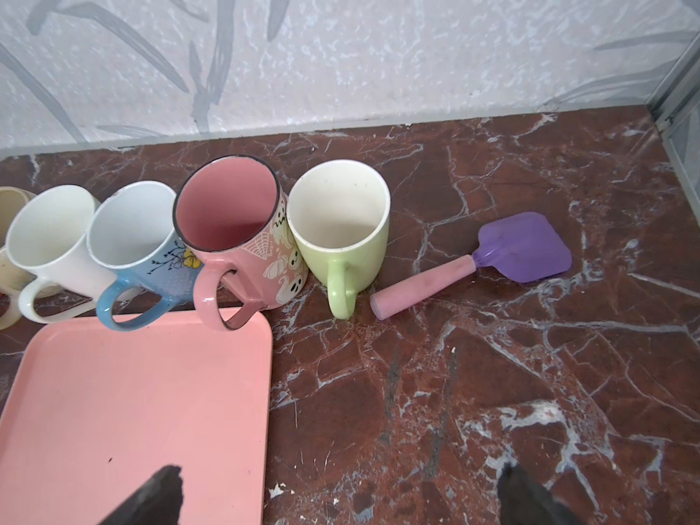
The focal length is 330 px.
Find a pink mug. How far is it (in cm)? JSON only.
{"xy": [230, 205], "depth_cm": 28.9}
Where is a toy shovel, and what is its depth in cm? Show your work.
Location: (521, 246)
Edge pixels: (377, 291), (559, 237)
Size in the image = sqrt((559 - 377)^2 + (291 - 237)^2) = 190 px
Real size ≈ 19.1 cm
Distance = focal length * real size / size in the image = 330 * 19.1 / 190 = 33.2 cm
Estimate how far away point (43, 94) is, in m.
0.450
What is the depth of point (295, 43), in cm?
38.3
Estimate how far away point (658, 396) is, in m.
0.271
